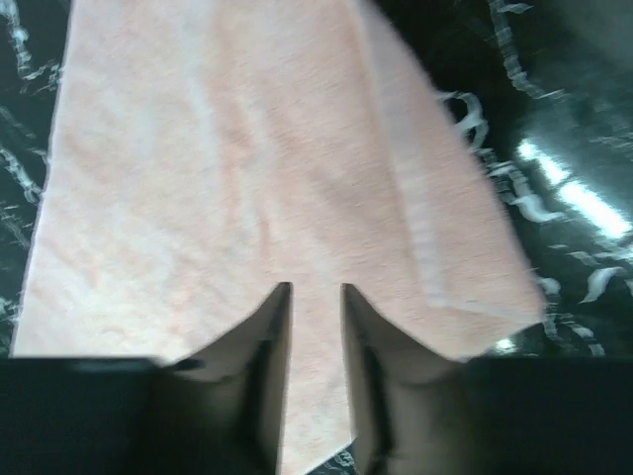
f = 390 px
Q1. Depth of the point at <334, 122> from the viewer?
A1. 21.4 centimetres

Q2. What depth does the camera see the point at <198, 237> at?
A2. 28.7 centimetres

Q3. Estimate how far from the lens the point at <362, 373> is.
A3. 10.8 centimetres

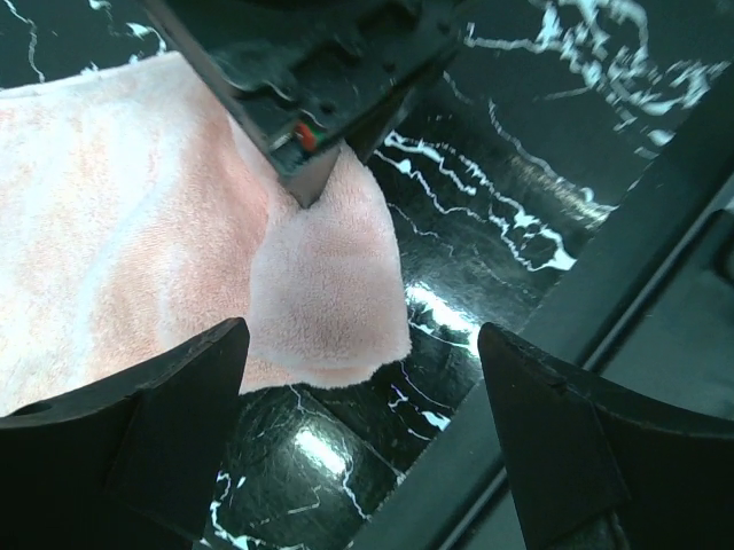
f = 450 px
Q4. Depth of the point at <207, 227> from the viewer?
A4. 23.3 centimetres

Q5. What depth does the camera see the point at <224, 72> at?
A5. 9.6 centimetres

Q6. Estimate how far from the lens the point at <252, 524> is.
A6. 23.3 centimetres

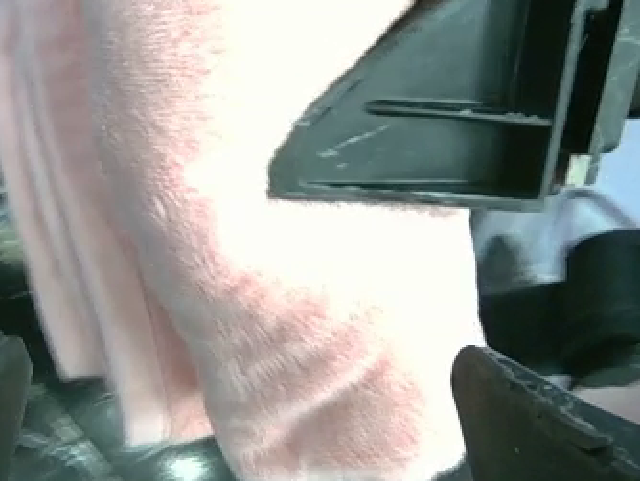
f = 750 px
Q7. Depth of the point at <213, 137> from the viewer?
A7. 16.5 centimetres

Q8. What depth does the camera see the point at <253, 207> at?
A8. 17.5 centimetres

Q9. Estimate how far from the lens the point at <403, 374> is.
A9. 19.9 centimetres

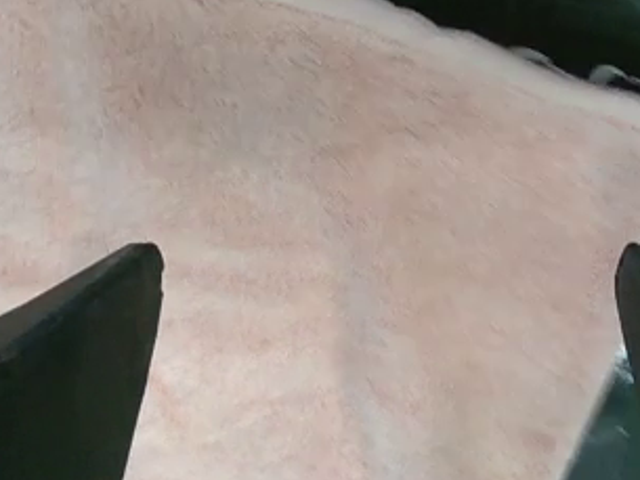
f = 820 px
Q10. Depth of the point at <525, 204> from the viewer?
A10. 23.5 centimetres

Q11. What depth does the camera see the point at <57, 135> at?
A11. 24.4 centimetres

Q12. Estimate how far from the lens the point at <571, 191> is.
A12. 23.1 centimetres

